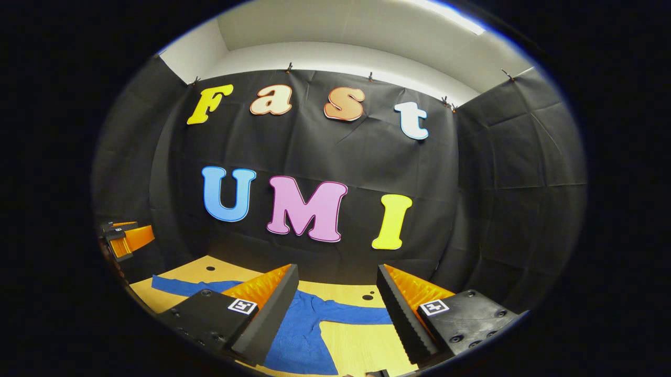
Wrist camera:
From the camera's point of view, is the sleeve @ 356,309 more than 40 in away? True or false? false
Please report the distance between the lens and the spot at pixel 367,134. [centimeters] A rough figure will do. 78
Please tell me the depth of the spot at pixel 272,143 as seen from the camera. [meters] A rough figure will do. 0.74
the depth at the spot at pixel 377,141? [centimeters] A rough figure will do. 78
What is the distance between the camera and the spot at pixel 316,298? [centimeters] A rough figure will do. 63
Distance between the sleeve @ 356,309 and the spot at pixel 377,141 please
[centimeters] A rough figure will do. 92
